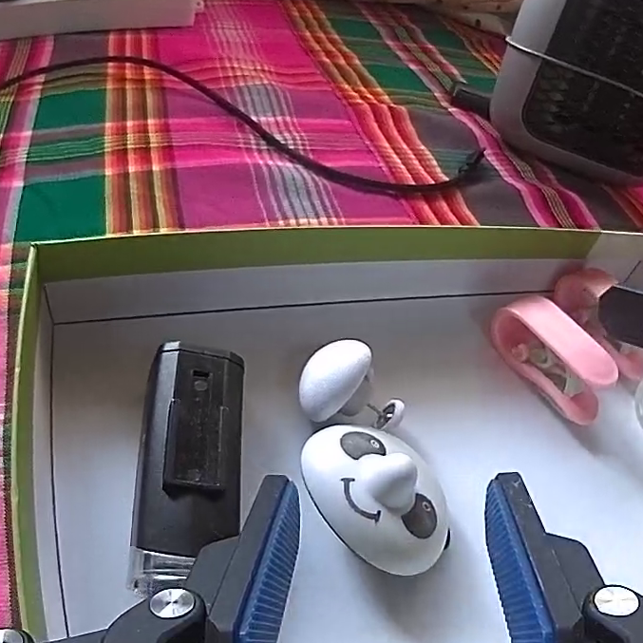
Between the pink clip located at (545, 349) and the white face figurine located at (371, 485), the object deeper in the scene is the pink clip.
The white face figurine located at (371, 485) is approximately 3cm in width.
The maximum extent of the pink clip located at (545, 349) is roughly 5cm.
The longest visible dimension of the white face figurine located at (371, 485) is 5cm.
